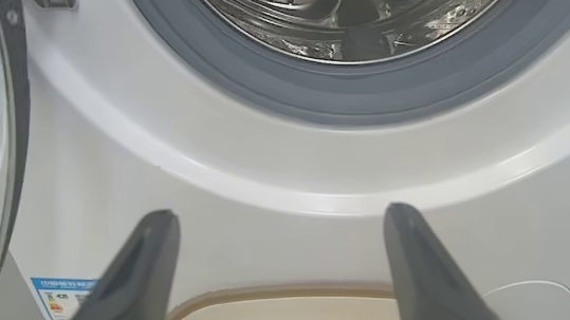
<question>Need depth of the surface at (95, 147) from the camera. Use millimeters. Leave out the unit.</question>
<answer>383</answer>
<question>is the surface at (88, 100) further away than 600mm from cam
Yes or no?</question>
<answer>no</answer>
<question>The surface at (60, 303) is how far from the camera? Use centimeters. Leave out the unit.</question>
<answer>51.0</answer>
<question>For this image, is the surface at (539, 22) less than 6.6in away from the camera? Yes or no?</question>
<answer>no</answer>
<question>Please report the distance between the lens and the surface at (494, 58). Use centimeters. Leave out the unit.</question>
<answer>35.5</answer>
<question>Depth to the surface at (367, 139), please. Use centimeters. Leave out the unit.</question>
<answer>40.4</answer>
